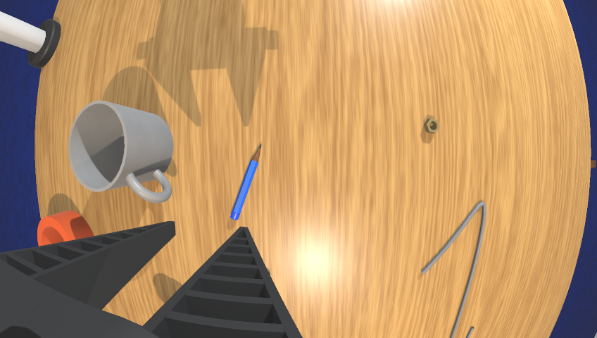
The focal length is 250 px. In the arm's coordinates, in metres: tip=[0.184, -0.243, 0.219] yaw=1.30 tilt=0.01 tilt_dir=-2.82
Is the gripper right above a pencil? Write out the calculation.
Pencil: pixel (246, 185)
Spot straight below the gripper: (245, 196)
Offset right in the picture ≈ 0.002 m
Offset up in the picture ≈ 0.012 m
Picture right, in the arm's axes = (cos(yaw), sin(yaw)) = (cos(1.30), sin(1.30)) = (0.267, 0.964)
Picture up, in the arm's axes = (-sin(yaw), cos(yaw)) = (-0.964, 0.267)
Move = offset right · picture right + offset up · picture up = 0.002 · (0.267, 0.964) + 0.012 · (-0.964, 0.267) = (-0.011, 0.005) m
Goal = tip + move = (0.184, -0.243) + (-0.011, 0.005) = (0.173, -0.238) m
Distance to move = √((-0.011)² + 0.005²) = 0.012 m
Lined up (within 0.02 m)? 0.012 < 0.02, so yes
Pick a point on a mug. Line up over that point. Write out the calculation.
Mug: pixel (107, 148)
Spot straight below the gripper: (245, 196)
Offset right in the picture ≈ -0.169 m
Offset up in the picture ≈ 0.052 m
Picture right, in the arm's axes = (cos(yaw), sin(yaw)) = (cos(1.30), sin(1.30)) = (0.267, 0.964)
Picture up, in the arm's axes = (-sin(yaw), cos(yaw)) = (-0.964, 0.267)
Move = offset right · picture right + offset up · picture up = -0.169 · (0.267, 0.964) + 0.052 · (-0.964, 0.267) = (-0.095, -0.149) m
Goal = tip + move = (0.184, -0.243) + (-0.095, -0.149) = (0.089, -0.392) m
Distance to move = √((-0.095)² + (-0.149)²) = 0.177 m
Lined up already (within 0.02 m)? 0.177 ≥ 0.02, so no
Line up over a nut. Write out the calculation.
Nut: pixel (434, 124)
Spot straight below the gripper: (245, 196)
Offset right in the picture ≈ 0.217 m
Offset up in the picture ≈ 0.087 m
Picture right, in the arm's axes = (cos(yaw), sin(yaw)) = (cos(1.30), sin(1.30)) = (0.267, 0.964)
Picture up, in the arm's axes = (-sin(yaw), cos(yaw)) = (-0.964, 0.267)
Move = offset right · picture right + offset up · picture up = 0.217 · (0.267, 0.964) + 0.087 · (-0.964, 0.267) = (-0.026, 0.232) m
Goal = tip + move = (0.184, -0.243) + (-0.026, 0.232) = (0.158, -0.011) m
Distance to move = √((-0.026)² + 0.232²) = 0.233 m
Lined up already (within 0.02 m)? 0.233 ≥ 0.02, so no
